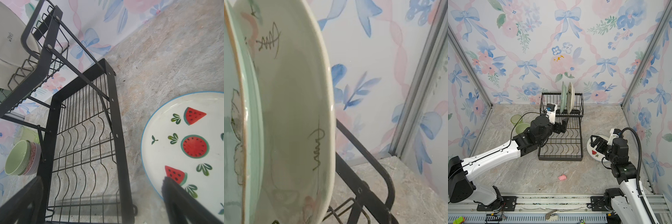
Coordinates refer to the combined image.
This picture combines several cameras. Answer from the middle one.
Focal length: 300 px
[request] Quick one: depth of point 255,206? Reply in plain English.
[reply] In this image, the depth of point 255,206 is roughly 15.2cm.
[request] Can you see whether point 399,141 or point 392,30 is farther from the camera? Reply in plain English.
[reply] Comparing how far point 399,141 and point 392,30 are from the camera, the farther is point 399,141.
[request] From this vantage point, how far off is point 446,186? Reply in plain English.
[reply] Point 446,186 appears at a camera distance of 73.7cm.
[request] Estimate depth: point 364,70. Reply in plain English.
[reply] The distance between the lens and point 364,70 is 66.4cm.
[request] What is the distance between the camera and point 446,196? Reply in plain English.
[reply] Measured from the camera, point 446,196 is 74.1cm away.
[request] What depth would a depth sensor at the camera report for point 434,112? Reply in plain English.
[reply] In this image, the depth of point 434,112 is roughly 75.6cm.
